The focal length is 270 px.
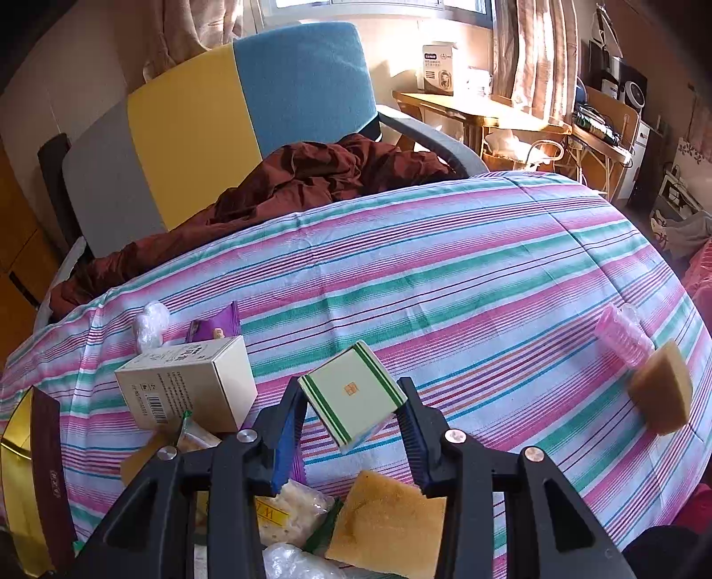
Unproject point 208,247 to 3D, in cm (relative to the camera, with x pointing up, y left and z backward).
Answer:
(8.5, 19.0, -32.5)

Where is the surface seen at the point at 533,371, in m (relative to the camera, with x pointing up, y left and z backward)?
(-0.048, -0.145, -0.177)

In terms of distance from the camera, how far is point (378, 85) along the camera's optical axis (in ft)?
2.740

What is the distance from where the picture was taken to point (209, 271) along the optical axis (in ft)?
0.961

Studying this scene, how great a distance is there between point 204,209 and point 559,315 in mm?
590

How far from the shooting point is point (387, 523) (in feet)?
0.357

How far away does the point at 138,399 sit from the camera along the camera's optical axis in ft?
0.476

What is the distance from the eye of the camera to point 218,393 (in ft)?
0.473

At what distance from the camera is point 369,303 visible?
0.237 meters

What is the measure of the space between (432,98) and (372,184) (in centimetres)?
57.4

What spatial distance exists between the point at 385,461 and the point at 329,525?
0.057 metres

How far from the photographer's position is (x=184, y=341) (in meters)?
0.235

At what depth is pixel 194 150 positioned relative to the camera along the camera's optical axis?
0.607 metres

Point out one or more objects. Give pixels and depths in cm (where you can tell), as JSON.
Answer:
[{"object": "striped cloth", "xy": [445, 276], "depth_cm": 24.6}, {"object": "purple wrapper", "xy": [216, 321], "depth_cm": 21.0}, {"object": "pink ribbed plastic cup", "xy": [623, 334]}, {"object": "cream cardboard box", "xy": [187, 382], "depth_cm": 14.3}]

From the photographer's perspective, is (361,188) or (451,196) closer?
(451,196)

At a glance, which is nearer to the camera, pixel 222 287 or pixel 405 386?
pixel 405 386

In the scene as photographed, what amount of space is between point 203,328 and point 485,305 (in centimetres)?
24.3

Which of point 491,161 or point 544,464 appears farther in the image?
point 491,161
